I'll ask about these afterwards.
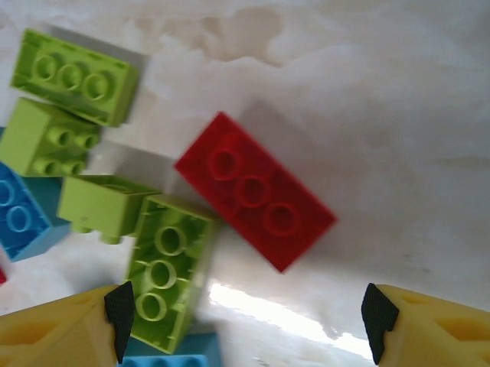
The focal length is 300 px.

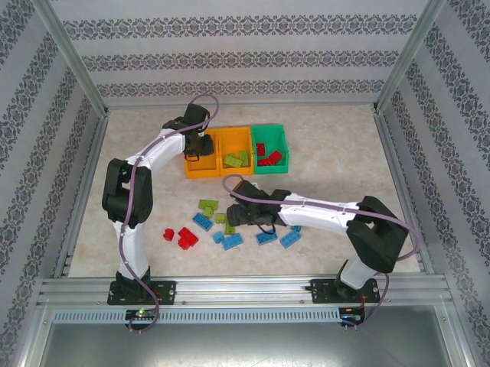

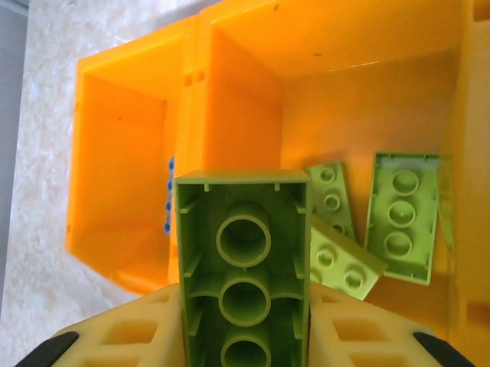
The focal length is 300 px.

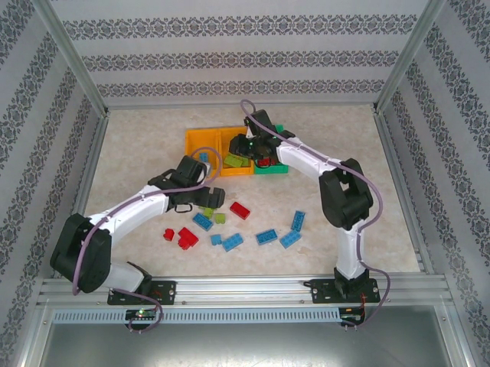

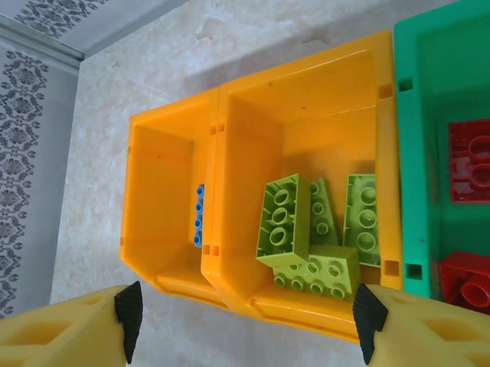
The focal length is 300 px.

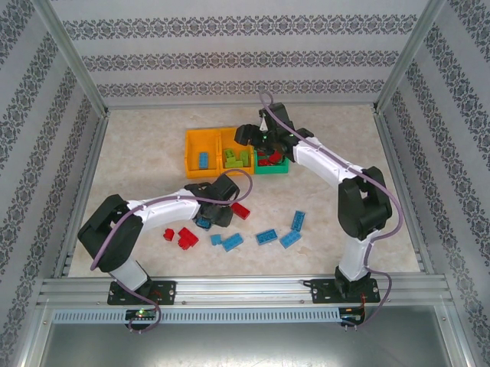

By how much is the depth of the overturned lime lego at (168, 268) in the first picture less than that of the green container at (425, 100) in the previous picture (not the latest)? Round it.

0.02 m.

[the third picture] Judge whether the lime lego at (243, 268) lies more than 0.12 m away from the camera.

No.

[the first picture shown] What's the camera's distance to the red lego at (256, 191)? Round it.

Approximately 0.13 m.

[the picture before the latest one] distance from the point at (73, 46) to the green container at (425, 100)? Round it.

Approximately 0.63 m.

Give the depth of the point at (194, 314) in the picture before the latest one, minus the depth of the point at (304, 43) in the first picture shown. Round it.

0.19 m.

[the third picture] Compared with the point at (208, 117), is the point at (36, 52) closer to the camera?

No.

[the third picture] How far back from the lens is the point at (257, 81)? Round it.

Approximately 0.18 m.

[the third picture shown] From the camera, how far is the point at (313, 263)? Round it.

Approximately 0.15 m.

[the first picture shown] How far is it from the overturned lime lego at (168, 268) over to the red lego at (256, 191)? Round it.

Approximately 0.05 m.

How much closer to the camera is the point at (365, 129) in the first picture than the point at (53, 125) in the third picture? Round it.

0.28 m.

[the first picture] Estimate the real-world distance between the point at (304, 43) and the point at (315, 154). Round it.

Approximately 0.05 m.

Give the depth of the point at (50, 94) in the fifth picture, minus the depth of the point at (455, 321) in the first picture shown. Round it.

0.54 m.

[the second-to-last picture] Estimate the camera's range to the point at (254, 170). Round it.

Approximately 0.24 m.

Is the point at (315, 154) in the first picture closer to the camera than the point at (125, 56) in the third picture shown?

Yes.

